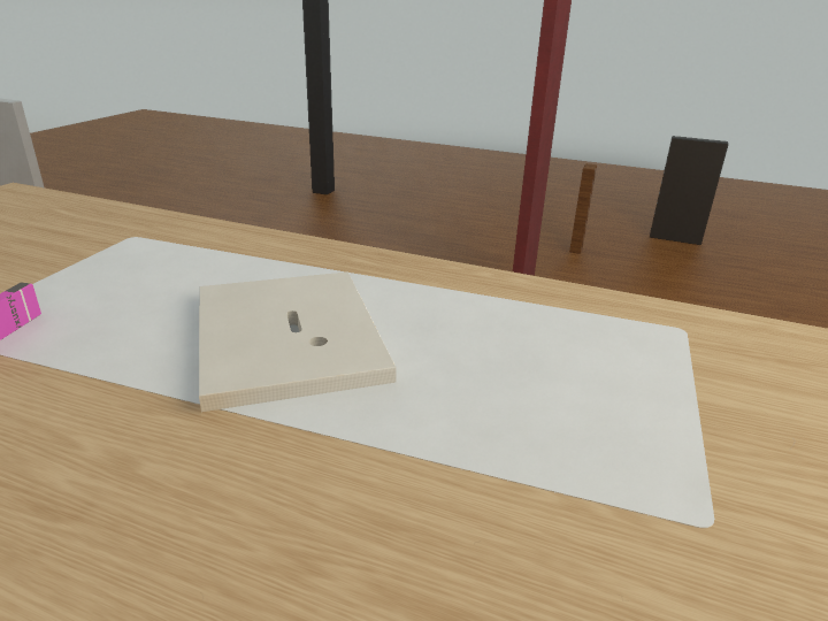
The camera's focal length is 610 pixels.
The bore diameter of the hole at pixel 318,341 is 1.3 centimeters.
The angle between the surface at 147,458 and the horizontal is 0 deg.
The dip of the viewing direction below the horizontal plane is 28 deg.
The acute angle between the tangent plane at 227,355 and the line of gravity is 90 deg.
